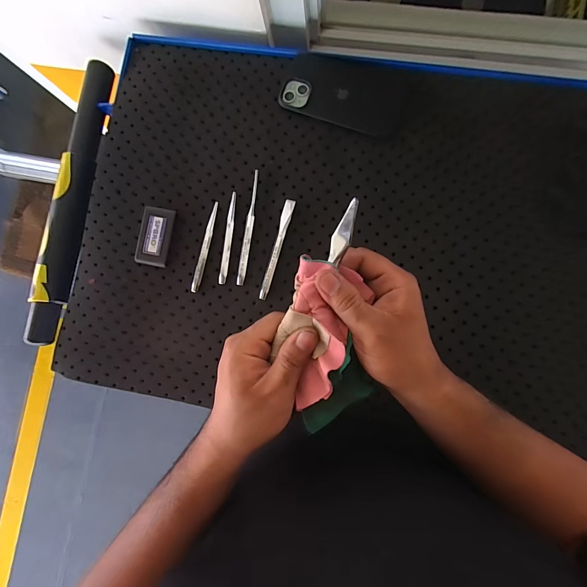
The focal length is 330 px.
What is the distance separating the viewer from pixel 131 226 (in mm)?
437

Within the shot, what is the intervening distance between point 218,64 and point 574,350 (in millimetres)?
568

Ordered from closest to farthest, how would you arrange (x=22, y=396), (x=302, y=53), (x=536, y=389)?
(x=536, y=389) → (x=302, y=53) → (x=22, y=396)

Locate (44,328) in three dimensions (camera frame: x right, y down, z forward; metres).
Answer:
(-0.373, 0.052, 0.494)

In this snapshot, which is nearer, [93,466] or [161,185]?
[161,185]

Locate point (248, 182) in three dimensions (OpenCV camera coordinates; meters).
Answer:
(-0.059, -0.145, 0.432)

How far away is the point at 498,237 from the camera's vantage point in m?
0.39

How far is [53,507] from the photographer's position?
4.985 feet

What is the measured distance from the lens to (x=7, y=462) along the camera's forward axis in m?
1.72

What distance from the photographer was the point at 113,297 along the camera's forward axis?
1.415 ft

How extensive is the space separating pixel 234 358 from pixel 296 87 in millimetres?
356

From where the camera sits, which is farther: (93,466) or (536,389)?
(93,466)

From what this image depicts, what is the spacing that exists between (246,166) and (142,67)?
0.21 meters

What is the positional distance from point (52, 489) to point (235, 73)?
75.47 inches

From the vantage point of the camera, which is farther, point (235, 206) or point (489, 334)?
point (235, 206)

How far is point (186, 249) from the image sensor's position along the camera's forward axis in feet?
1.43

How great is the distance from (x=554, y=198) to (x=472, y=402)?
27.2 cm

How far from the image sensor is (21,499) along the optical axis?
1.51 metres

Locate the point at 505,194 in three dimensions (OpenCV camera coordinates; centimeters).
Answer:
(24.9, -11.6, 38.7)

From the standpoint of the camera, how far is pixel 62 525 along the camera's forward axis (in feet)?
4.99

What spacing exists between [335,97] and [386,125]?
0.07 m

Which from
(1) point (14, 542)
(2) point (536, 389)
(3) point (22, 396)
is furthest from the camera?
(3) point (22, 396)

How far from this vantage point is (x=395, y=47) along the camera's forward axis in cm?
47.9
